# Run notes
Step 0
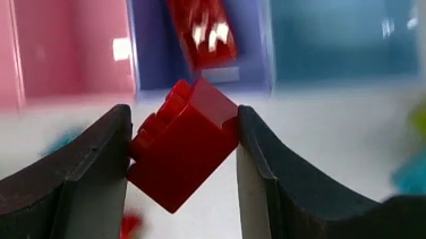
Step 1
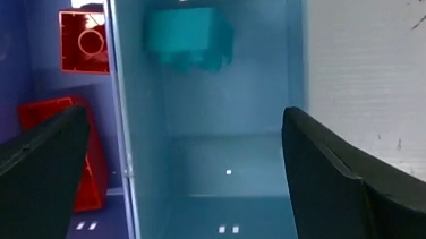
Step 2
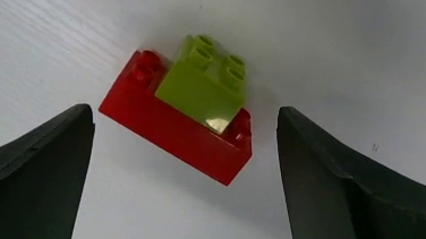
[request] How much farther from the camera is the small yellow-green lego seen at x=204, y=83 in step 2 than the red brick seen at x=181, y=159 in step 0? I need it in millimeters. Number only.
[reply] 41
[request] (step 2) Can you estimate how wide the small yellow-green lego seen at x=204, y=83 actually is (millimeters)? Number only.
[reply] 32
